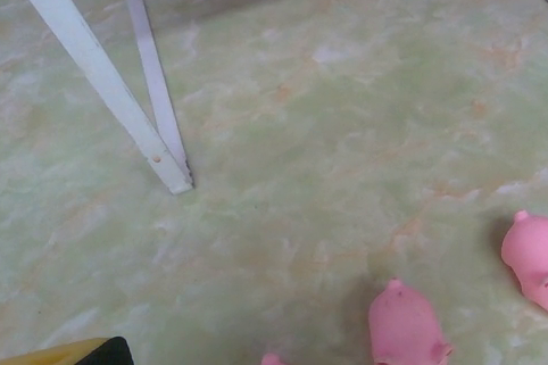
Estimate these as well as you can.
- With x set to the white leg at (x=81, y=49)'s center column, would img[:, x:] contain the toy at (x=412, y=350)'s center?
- yes
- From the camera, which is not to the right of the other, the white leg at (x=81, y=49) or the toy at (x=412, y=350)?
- the white leg
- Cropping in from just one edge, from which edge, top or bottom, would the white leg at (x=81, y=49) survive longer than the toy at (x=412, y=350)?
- bottom
